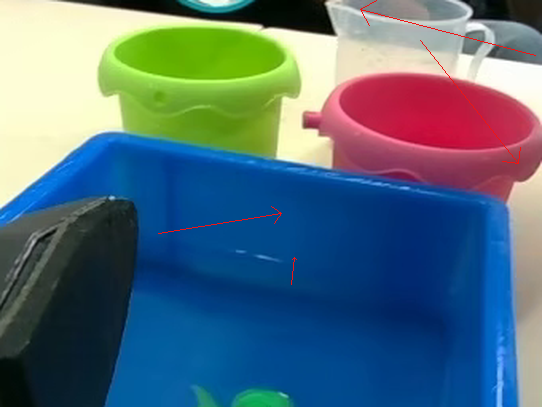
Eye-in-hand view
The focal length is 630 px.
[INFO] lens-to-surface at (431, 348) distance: 281 millimeters
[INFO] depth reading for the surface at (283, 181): 286 millimeters
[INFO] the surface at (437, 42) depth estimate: 420 millimeters
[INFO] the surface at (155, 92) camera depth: 337 millimeters
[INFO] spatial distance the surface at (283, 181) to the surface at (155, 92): 96 millimeters
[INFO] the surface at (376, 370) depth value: 267 millimeters
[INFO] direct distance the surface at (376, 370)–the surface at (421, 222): 68 millimeters
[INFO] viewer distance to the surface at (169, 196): 309 millimeters
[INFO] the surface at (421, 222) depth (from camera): 274 millimeters
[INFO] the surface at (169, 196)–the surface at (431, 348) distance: 144 millimeters
